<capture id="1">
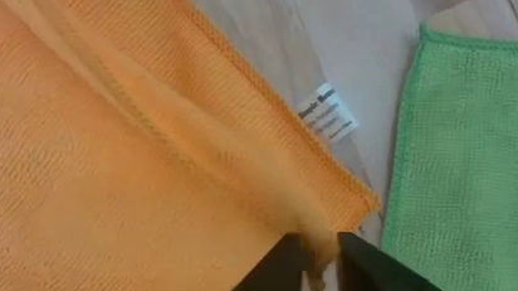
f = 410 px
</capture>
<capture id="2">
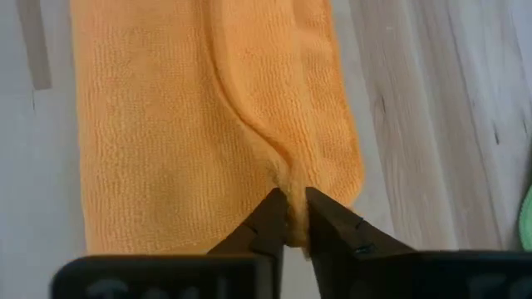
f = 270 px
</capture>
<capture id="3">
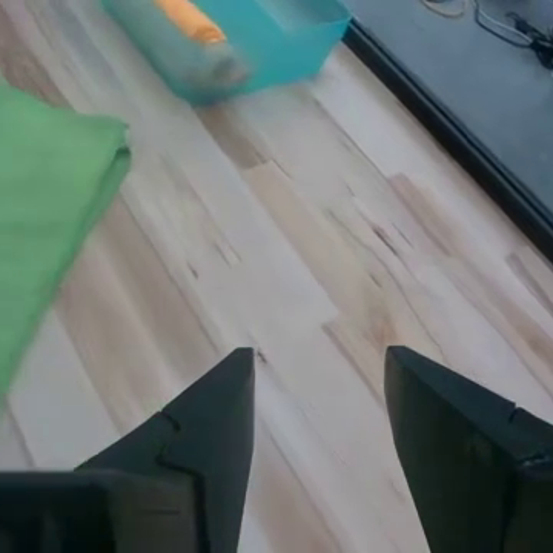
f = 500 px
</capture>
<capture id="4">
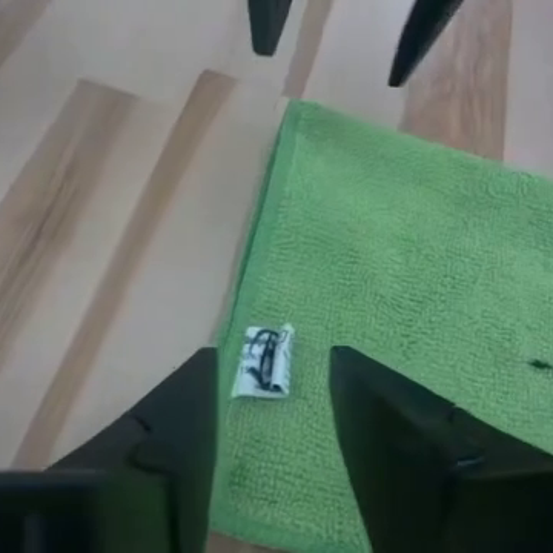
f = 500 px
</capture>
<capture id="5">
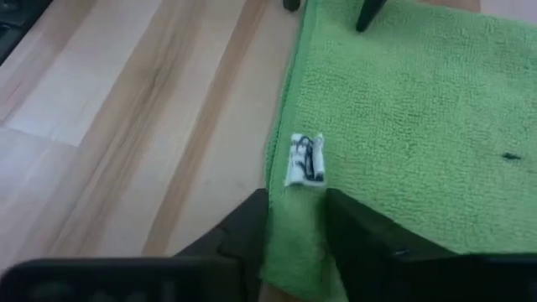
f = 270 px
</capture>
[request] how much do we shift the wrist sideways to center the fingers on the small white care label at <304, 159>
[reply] right by 0.5 cm
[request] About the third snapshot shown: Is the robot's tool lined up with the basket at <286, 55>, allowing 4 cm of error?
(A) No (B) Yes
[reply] (A) No
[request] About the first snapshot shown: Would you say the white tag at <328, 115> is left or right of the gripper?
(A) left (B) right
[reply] (B) right
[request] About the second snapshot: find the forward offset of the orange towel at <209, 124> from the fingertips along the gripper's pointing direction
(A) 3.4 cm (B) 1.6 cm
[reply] (A) 3.4 cm
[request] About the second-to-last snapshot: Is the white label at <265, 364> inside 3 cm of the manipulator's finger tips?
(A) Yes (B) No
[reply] (B) No
